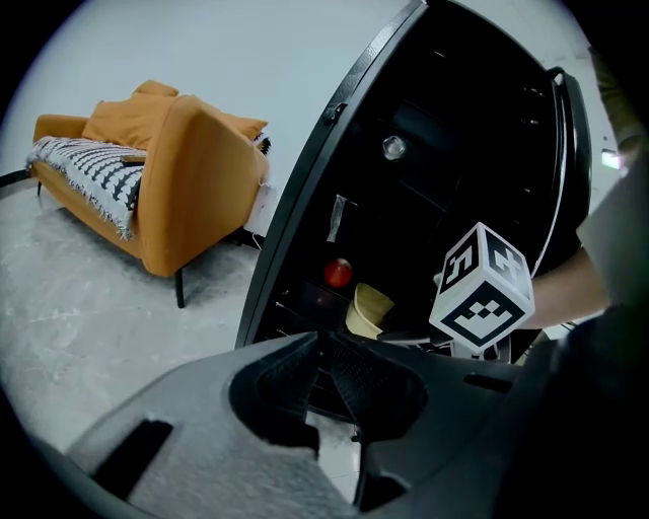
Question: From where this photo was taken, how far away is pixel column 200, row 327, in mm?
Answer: 348 mm

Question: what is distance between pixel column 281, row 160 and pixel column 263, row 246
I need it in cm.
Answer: 73.7 cm

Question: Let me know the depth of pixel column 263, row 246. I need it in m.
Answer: 0.182 m

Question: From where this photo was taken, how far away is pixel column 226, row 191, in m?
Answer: 0.413 m

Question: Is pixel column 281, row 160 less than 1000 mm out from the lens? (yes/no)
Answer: yes

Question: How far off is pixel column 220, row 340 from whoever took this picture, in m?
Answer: 0.354 m

